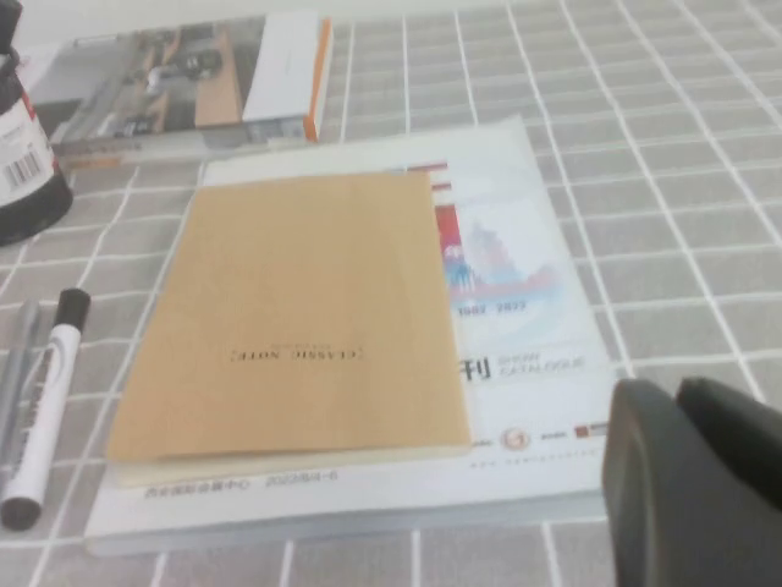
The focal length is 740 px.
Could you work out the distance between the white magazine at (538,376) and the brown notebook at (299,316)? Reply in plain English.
Roughly 4.5 in.

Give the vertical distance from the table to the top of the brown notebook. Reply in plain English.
Its top is 1.1 in up.

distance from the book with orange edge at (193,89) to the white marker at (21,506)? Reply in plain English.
roughly 14.4 in

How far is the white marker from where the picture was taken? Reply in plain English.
11.7 in.

